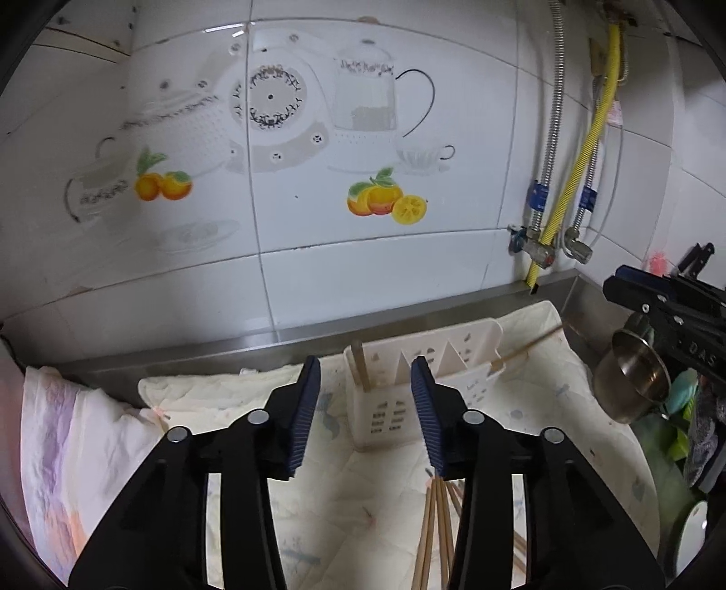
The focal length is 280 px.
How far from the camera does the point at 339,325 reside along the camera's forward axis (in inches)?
14.40

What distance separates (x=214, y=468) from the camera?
6.3cm

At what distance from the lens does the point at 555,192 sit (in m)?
0.381

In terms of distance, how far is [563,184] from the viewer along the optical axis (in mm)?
377

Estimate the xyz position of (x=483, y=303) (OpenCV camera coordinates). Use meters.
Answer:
(0.195, 0.017, 0.433)

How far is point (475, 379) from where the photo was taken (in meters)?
0.280

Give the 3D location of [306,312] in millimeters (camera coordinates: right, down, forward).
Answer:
(-75, 25, 354)

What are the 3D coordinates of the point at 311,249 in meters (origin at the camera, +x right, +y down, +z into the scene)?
(-0.060, -0.049, 0.309)

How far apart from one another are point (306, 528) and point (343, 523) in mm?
44

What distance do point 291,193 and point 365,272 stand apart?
0.447 feet

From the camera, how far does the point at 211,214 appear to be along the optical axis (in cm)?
24.6

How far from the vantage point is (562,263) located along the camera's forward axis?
508 millimetres

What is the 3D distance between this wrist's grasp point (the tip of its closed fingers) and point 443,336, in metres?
0.212

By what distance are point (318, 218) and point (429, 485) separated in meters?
0.345

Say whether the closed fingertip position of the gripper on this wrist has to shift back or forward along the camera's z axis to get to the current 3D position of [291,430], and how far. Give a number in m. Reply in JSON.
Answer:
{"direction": "back", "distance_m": 0.054}

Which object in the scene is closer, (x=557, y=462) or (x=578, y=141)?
(x=557, y=462)

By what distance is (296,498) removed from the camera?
26.1 cm

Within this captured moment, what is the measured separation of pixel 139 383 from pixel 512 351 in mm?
607

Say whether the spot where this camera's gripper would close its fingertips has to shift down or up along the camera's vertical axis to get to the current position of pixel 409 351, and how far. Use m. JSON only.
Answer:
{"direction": "down", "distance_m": 0.033}

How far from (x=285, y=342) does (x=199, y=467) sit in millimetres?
279

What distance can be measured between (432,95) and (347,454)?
44.4cm

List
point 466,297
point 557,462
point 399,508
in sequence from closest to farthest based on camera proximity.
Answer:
point 557,462 < point 399,508 < point 466,297

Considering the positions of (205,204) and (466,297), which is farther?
(466,297)

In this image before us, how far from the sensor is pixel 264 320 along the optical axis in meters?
0.338

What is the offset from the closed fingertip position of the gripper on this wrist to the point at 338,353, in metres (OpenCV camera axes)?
(-0.036, 0.046, 0.238)

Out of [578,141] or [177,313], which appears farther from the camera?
[578,141]

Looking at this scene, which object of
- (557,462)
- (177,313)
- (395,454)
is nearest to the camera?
(557,462)
